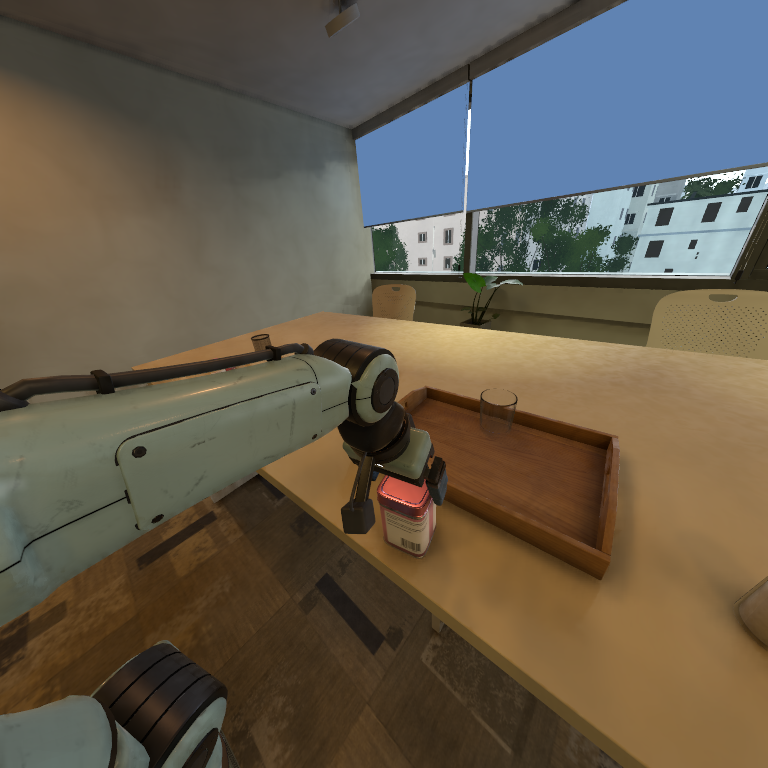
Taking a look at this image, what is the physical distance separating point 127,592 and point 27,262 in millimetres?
2276

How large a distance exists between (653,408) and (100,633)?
2259mm

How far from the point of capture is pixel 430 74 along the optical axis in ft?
8.464

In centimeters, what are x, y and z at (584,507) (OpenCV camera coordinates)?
(34.3, 21.1, 46.7)

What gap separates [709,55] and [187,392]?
3.230m

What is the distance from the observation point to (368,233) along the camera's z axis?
4275 millimetres

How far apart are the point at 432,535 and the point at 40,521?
46.0 cm

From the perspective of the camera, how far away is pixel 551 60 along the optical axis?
2117mm

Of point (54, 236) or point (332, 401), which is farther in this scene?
point (54, 236)

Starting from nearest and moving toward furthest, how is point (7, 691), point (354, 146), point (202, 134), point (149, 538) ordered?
point (7, 691)
point (149, 538)
point (202, 134)
point (354, 146)

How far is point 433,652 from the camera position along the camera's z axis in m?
1.054

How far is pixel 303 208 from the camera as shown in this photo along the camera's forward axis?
10.981 ft

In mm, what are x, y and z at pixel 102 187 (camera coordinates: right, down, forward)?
(-2130, -1487, 2063)

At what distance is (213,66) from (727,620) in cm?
385.8

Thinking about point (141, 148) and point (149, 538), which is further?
point (141, 148)

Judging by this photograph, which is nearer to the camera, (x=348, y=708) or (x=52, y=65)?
(x=348, y=708)

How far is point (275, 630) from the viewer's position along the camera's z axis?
1.157 metres

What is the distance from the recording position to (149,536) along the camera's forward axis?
1607 millimetres

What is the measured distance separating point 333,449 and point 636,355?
3.698 ft

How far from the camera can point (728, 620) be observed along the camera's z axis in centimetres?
32.9

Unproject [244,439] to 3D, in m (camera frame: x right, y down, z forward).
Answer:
(-0.070, 0.028, 0.136)

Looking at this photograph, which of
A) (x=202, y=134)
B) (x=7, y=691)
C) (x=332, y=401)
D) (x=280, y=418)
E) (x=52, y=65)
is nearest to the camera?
(x=280, y=418)

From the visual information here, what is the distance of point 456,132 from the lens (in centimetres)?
277.6
